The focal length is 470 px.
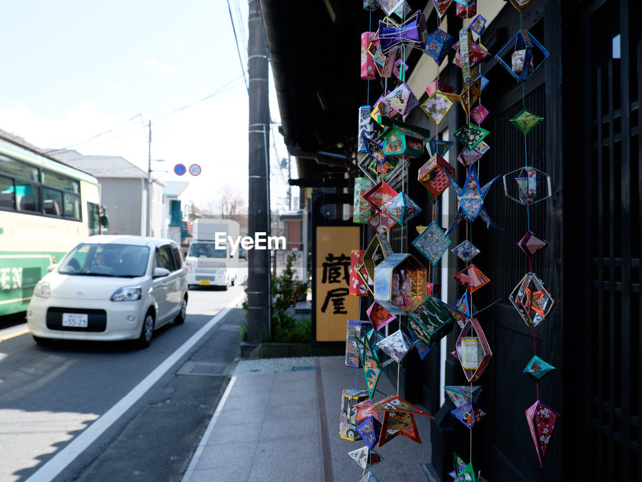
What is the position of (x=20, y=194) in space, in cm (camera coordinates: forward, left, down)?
(882, 581, -91)

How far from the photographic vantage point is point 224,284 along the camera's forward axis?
60.2 ft

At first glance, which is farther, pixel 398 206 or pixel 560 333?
pixel 560 333

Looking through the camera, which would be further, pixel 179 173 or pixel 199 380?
pixel 179 173

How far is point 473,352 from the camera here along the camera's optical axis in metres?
1.41

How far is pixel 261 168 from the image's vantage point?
7.13 metres

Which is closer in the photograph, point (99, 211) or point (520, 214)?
point (520, 214)

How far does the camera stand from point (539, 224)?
228 cm

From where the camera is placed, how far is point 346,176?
14322mm

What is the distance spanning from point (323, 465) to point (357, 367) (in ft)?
6.86

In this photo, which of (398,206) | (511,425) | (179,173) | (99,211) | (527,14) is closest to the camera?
(398,206)

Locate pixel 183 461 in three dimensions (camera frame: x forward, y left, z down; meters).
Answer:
(3.74, 1.11, 1.79)

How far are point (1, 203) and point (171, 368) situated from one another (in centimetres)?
475

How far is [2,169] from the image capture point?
8.32 metres

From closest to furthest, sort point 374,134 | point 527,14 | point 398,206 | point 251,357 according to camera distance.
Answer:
point 398,206
point 374,134
point 527,14
point 251,357

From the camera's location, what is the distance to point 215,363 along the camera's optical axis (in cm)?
709

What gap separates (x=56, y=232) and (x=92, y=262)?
10.7 feet

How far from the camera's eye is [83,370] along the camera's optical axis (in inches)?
238

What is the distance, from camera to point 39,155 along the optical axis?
32.2ft

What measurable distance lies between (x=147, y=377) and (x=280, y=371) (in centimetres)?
175

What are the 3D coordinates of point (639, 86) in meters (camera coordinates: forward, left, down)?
(1.51, -1.01, -0.49)

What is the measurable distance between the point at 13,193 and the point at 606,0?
9.70m

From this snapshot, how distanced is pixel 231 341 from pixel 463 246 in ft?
25.3
